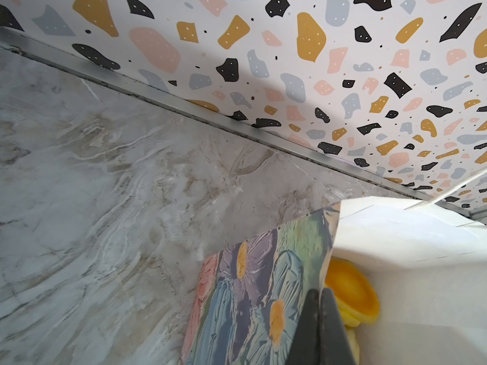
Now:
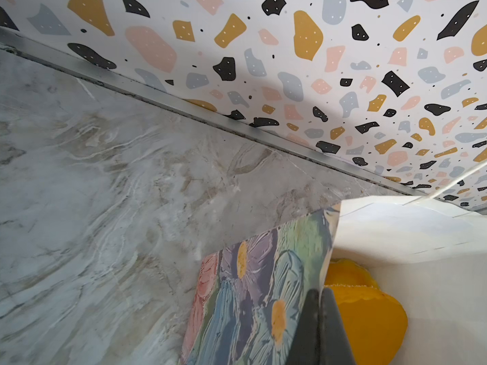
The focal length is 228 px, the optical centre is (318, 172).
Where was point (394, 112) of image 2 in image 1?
[396, 113]
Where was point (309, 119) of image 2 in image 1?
[311, 120]
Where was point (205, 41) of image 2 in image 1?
[208, 42]
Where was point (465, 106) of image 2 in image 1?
[467, 108]
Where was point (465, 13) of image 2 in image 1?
[467, 16]
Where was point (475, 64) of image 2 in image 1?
[477, 66]
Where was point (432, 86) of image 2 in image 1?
[434, 88]
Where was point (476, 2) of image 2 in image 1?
[479, 4]
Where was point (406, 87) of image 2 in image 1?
[409, 88]
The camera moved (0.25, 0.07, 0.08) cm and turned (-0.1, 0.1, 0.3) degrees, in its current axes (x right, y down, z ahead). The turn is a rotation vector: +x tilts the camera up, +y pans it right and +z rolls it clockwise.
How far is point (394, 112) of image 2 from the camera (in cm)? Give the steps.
In image 1: (396, 113)
Lens distortion: small
Without the rotation = (396, 113) rotated by (0.1, -0.1, -0.3) degrees = (395, 112)
Disparity in x = 395 - 394 = 1 px, too small to triangulate
Estimated depth ≈ 42.3 cm
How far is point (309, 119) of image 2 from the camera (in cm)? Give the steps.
In image 1: (311, 120)
Lens distortion: small
Without the rotation = (311, 120) rotated by (0.1, -0.1, -0.3) degrees = (310, 120)
Disparity in x = 310 - 309 = 1 px, too small to triangulate
Estimated depth ≈ 43.2 cm
